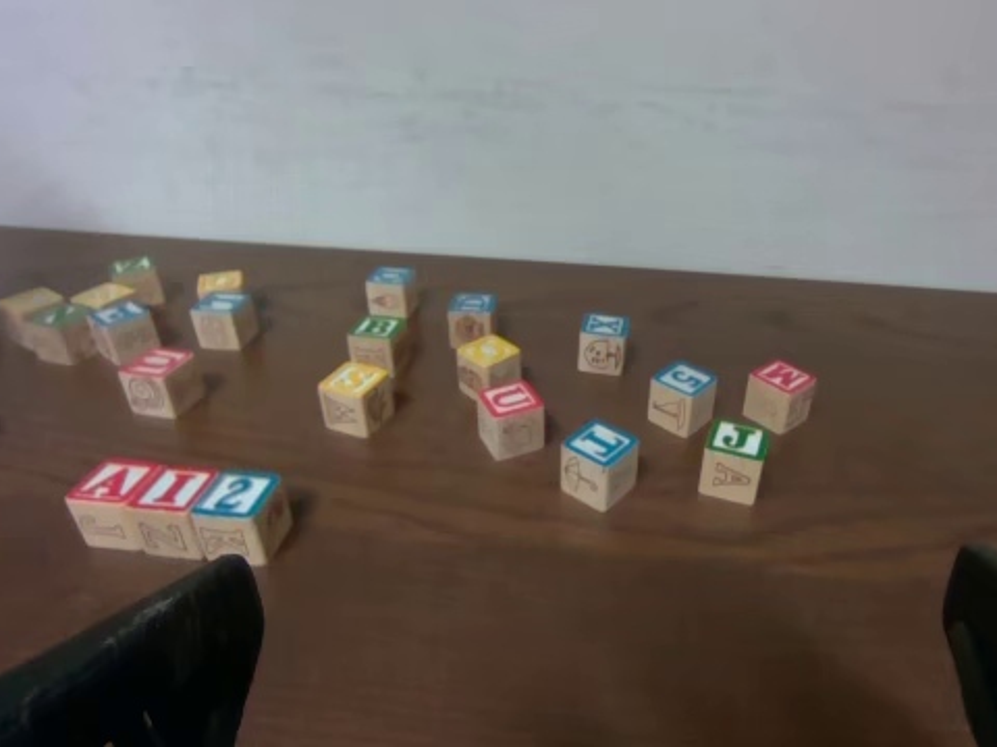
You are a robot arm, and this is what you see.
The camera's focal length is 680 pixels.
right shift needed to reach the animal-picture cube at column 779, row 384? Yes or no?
yes
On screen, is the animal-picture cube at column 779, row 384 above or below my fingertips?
The animal-picture cube at column 779, row 384 appears above the fingertips in the photo.
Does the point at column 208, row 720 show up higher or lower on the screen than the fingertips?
The point at column 208, row 720 is lower in the camera image.
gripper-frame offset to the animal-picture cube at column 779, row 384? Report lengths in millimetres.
Shift 110 mm right, 103 mm down and 291 mm forward.
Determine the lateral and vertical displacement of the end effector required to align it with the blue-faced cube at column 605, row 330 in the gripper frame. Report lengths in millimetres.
In gripper coordinates, pointing the fingers straight at the blue-faced cube at column 605, row 330 calls for a shift of 7 mm right and 92 mm down.
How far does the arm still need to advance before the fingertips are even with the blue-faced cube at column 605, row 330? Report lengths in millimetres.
Roughly 348 mm ahead of the tips.
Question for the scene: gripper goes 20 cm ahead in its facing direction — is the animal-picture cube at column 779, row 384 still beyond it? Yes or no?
yes
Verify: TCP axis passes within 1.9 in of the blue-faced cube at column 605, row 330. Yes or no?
no
